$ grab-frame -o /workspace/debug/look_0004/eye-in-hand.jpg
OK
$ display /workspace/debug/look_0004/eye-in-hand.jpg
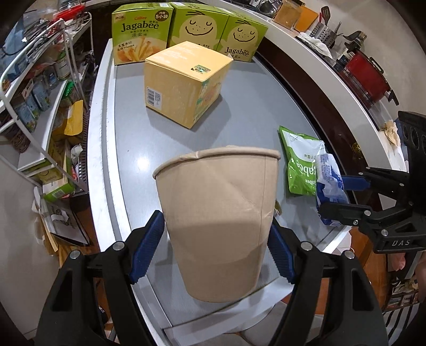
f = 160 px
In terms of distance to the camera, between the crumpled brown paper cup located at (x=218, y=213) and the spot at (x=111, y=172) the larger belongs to the spot at (x=111, y=172).
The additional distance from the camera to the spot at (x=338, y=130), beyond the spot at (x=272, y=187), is 140mm.
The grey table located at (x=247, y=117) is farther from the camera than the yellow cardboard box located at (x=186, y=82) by 98mm.
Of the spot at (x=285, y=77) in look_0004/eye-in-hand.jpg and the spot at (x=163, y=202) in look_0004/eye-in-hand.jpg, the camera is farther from the spot at (x=285, y=77) in look_0004/eye-in-hand.jpg.
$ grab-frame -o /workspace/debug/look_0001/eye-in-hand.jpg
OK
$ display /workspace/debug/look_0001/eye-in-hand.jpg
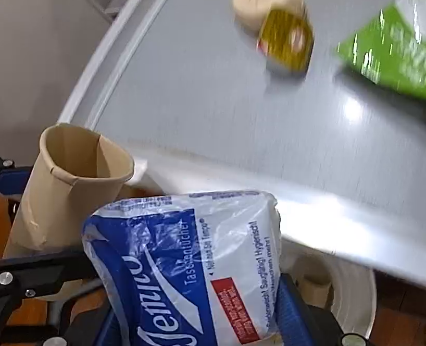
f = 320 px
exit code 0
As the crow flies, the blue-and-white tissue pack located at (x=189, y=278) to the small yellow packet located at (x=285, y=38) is 170mm.
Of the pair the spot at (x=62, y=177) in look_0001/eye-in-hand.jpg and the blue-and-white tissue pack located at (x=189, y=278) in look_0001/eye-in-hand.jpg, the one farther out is the spot at (x=62, y=177) in look_0001/eye-in-hand.jpg.
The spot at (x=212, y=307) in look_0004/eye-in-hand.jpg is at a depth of 126mm.
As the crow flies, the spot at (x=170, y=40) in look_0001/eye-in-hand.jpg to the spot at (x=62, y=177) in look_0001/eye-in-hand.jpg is 196mm.
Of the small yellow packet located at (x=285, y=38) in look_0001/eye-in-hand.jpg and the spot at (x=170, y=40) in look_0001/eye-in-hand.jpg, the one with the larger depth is the spot at (x=170, y=40) in look_0001/eye-in-hand.jpg.
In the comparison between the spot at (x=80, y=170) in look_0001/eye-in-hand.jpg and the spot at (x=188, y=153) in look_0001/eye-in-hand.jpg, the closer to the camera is the spot at (x=80, y=170) in look_0001/eye-in-hand.jpg.
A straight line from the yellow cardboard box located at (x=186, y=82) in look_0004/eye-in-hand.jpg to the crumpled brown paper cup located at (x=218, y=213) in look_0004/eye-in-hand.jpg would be 128mm long.
